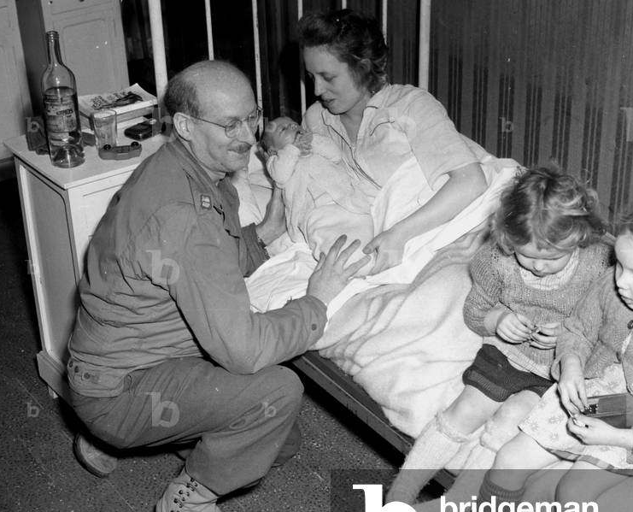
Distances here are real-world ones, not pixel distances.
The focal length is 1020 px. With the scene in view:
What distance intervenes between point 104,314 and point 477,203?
3.24 feet

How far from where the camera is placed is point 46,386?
3071 mm

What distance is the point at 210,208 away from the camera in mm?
2220

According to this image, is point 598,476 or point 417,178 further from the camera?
point 417,178

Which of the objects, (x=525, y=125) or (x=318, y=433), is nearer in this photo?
(x=318, y=433)

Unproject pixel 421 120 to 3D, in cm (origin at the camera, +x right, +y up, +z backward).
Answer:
(28, 36, -267)

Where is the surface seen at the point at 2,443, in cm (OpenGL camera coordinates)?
(-87, -52, -283)

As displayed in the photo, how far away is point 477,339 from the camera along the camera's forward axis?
228 cm

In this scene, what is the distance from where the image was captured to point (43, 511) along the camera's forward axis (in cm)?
258

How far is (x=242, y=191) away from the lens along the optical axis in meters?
2.91

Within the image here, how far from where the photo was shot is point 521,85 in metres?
3.28

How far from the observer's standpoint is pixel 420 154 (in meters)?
2.65

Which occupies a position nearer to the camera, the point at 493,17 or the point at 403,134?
the point at 403,134

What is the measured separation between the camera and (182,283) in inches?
84.5

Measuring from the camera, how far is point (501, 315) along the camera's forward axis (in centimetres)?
210

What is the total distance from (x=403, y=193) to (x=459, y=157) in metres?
0.17

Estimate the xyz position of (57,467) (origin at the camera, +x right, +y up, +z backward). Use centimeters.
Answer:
(-69, -57, -274)

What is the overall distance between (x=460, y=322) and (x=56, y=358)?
129 centimetres

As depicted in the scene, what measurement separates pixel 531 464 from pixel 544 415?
0.10 m

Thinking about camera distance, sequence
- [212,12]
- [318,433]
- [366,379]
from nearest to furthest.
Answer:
[366,379], [318,433], [212,12]

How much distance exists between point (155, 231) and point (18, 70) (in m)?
2.49

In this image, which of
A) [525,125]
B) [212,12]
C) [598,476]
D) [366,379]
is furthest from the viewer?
[212,12]

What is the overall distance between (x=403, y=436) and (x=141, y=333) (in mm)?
634
